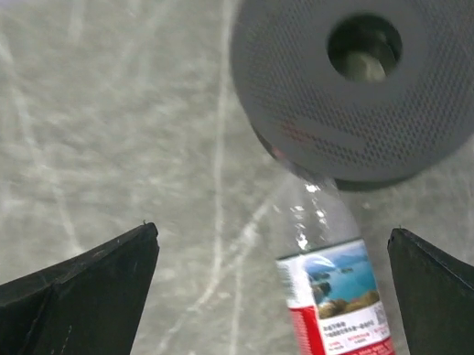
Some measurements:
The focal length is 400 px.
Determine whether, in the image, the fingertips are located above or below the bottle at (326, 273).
above
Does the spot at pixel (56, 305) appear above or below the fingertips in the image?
below
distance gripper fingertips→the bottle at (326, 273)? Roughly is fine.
14 cm
